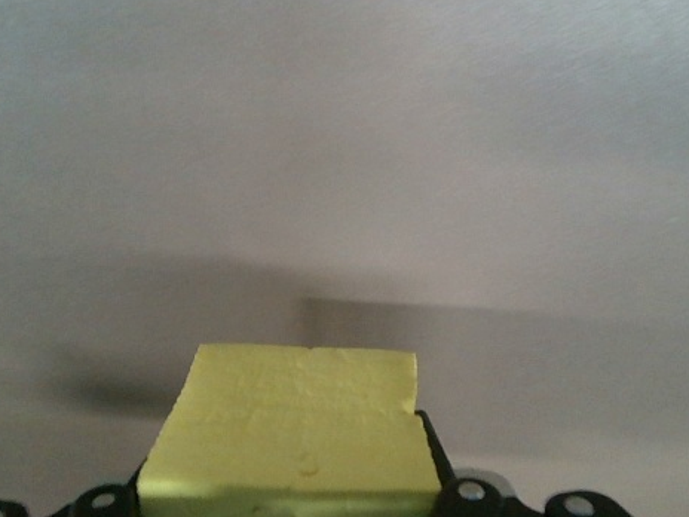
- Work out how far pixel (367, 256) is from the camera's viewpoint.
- 0.201 m
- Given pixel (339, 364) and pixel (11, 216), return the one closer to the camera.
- Pixel (339, 364)
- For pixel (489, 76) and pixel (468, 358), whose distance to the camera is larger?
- Pixel (468, 358)
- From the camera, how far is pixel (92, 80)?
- 0.179 m
